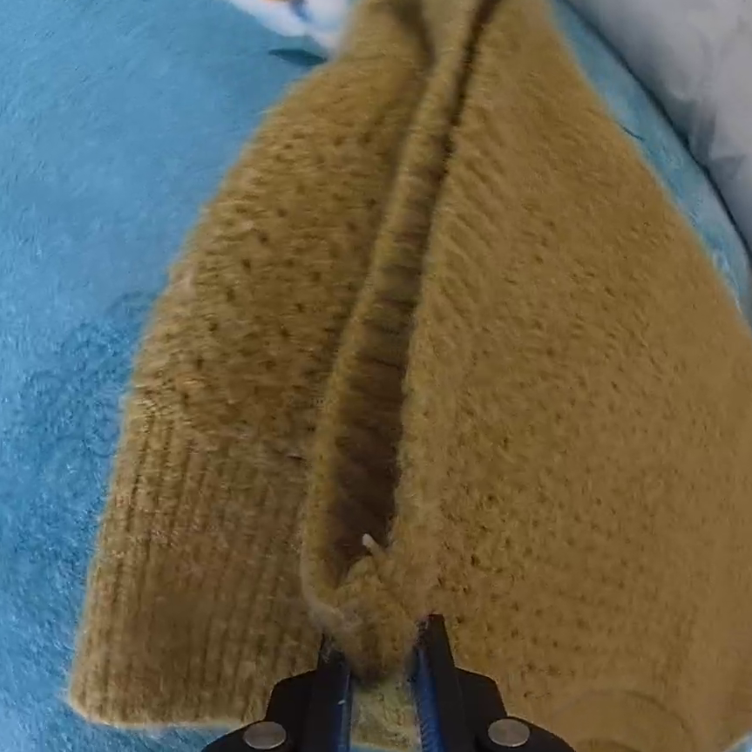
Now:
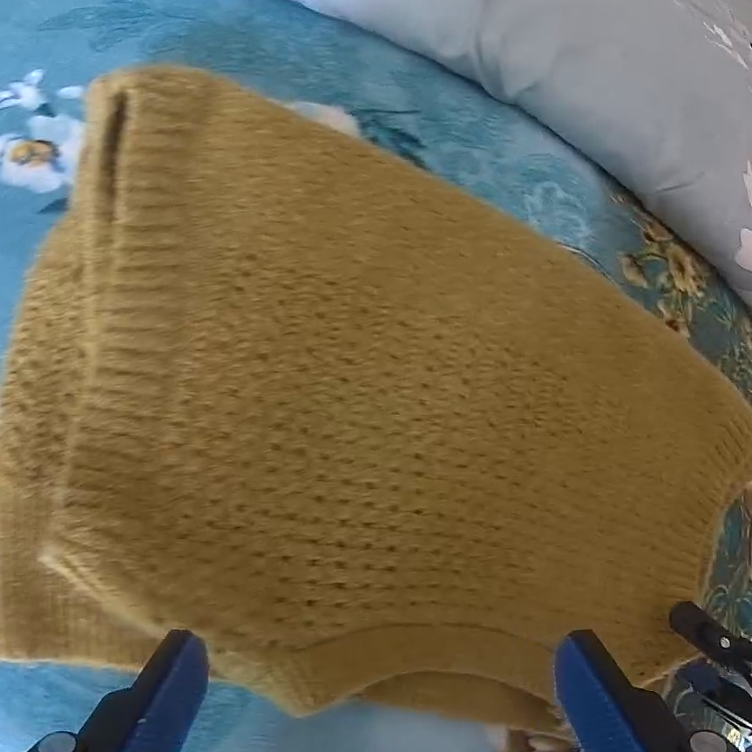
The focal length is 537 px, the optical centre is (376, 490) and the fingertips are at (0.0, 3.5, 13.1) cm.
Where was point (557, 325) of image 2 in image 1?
[738, 400]
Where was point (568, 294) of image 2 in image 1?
[747, 372]
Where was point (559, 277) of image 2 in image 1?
[745, 354]
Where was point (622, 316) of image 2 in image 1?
out of view
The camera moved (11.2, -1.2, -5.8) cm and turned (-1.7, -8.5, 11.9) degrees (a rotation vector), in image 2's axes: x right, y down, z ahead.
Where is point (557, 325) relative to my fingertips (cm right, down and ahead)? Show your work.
Same point in image 1: (738, 400)
Lens distortion: too large to triangulate
Depth by eye ≈ 24.3 cm
Right of the camera ≈ 8.9 cm
Down from the camera ≈ -8.0 cm
Offset = (right, down, depth) - fingertips = (8.9, -8.0, 24.3) - (0.0, 3.5, 13.1) = (8.9, -11.5, 11.2) cm
Is that point where the fingertips would close? no
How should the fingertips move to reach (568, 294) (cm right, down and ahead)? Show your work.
Same point in image 1: (747, 372)
Lens distortion: too large to triangulate
Depth by eye ≈ 24.8 cm
Right of the camera ≈ 9.8 cm
Down from the camera ≈ -9.9 cm
Offset = (right, down, depth) - fingertips = (9.8, -9.9, 24.8) - (0.0, 3.5, 13.1) = (9.8, -13.4, 11.7) cm
Is that point where the fingertips would close? no
